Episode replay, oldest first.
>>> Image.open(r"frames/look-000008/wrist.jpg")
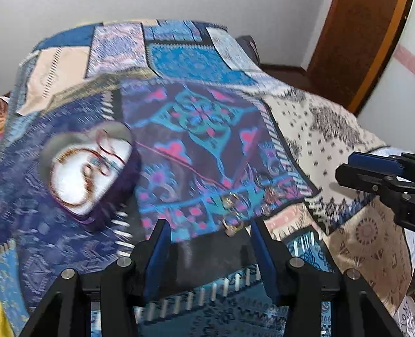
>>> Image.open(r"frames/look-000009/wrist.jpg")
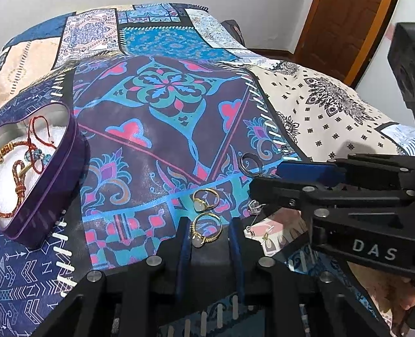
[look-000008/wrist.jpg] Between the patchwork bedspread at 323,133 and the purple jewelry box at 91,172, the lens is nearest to the purple jewelry box.
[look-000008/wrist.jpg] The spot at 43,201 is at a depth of 14.5 cm.
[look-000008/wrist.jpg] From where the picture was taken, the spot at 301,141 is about 26.1 cm away.
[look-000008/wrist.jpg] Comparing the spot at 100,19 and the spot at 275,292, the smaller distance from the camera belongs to the spot at 275,292.
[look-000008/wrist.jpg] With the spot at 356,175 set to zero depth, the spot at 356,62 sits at 107.7 cm.
